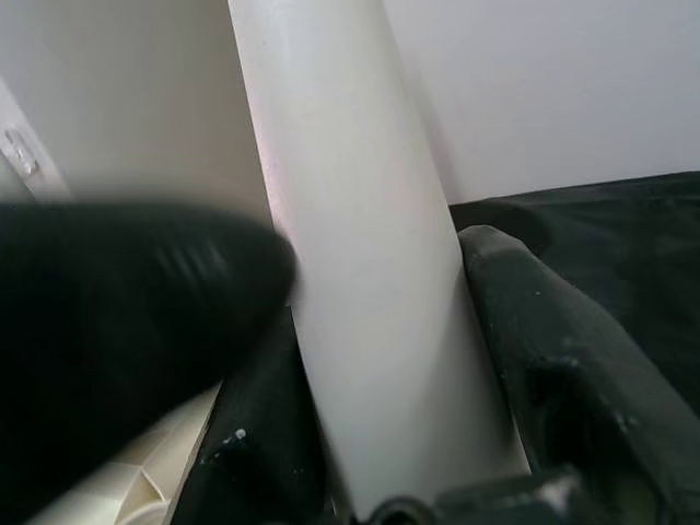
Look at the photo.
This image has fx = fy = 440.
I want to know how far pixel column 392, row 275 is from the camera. Seen from the camera, pixel column 392, row 275 lies at a depth of 2.7 inches.
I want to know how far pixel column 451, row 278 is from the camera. Seen from the camera, pixel column 451, row 278 lies at a depth of 2.9 inches.
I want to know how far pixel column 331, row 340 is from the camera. Seen from the camera, pixel column 331, row 340 lies at a depth of 2.7 inches.
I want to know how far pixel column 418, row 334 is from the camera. Seen from the camera, pixel column 418, row 334 lies at a depth of 2.7 inches.
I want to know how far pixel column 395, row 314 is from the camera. Seen from the camera, pixel column 395, row 314 lies at a depth of 2.7 inches.
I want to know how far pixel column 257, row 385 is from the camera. Seen from the camera, pixel column 257, row 385 lies at a depth of 2.4 inches.
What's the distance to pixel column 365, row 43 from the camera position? Judging by eye, pixel column 365, row 43 is 3.0 inches from the camera.
